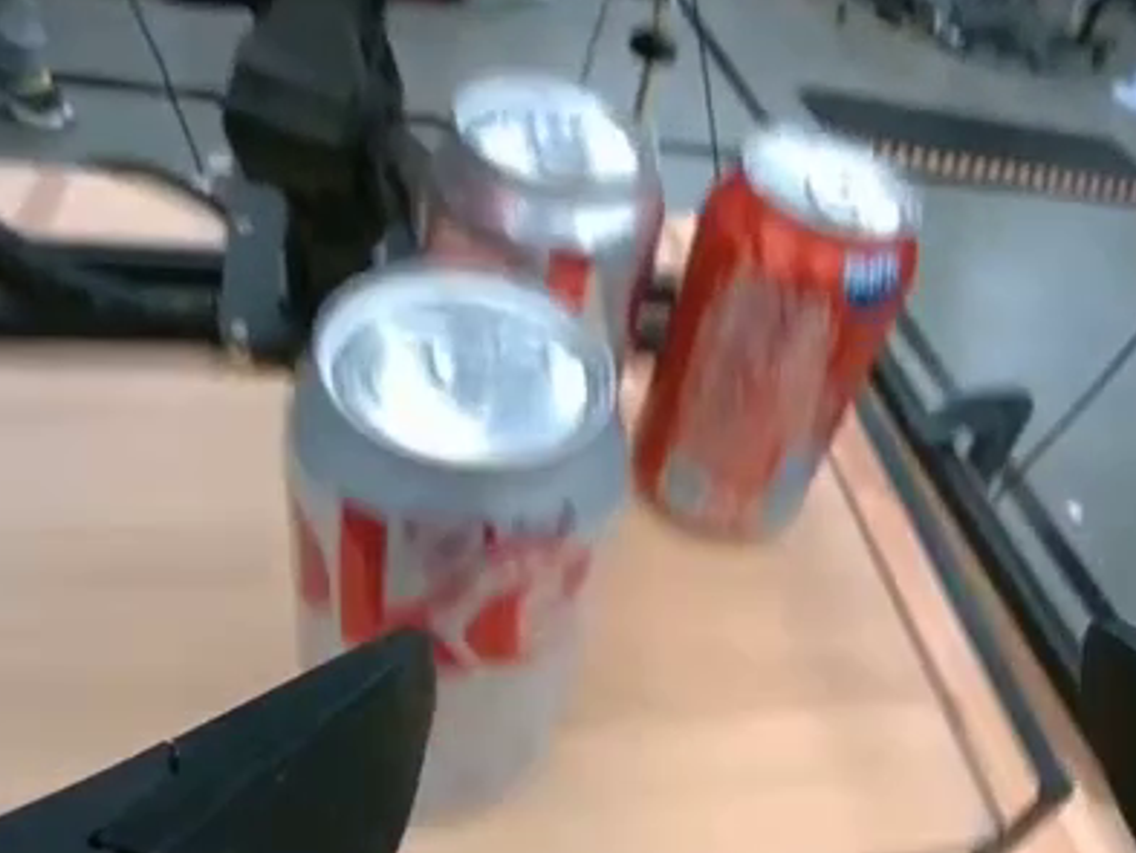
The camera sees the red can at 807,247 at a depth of 252 millimeters.
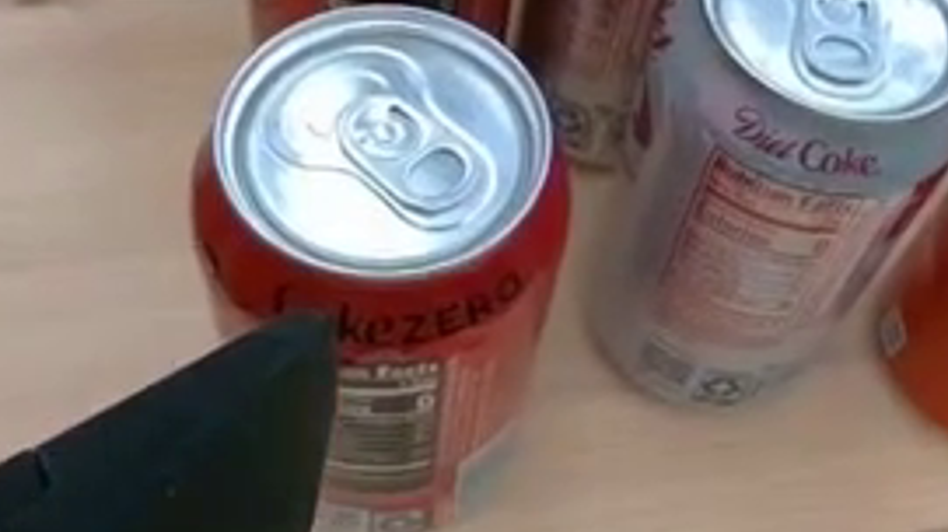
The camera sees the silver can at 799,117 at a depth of 202 millimeters.
